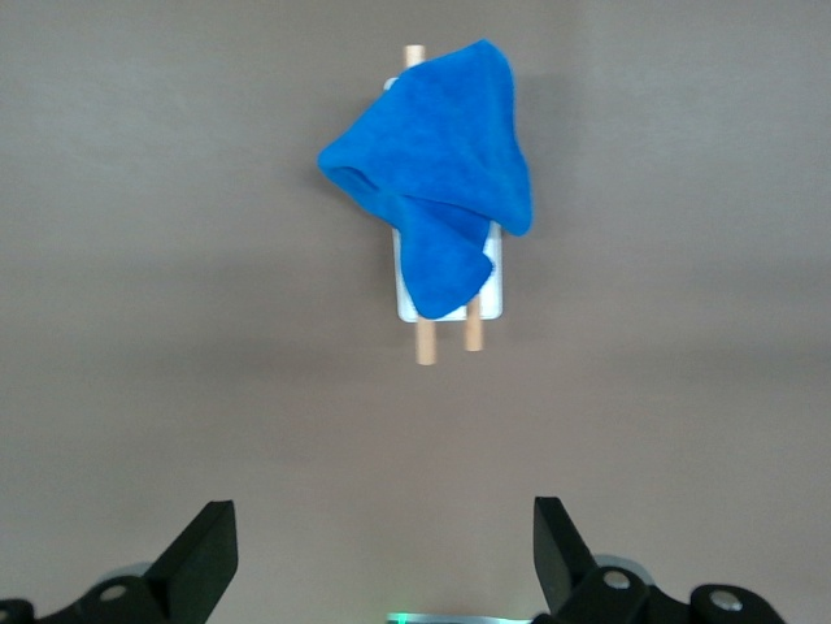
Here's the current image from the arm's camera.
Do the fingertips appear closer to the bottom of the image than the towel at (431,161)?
yes
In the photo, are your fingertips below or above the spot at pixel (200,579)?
above
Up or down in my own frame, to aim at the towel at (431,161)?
up
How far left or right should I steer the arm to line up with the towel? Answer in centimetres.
right by 1.9 cm
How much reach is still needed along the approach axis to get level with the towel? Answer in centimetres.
20.7 cm
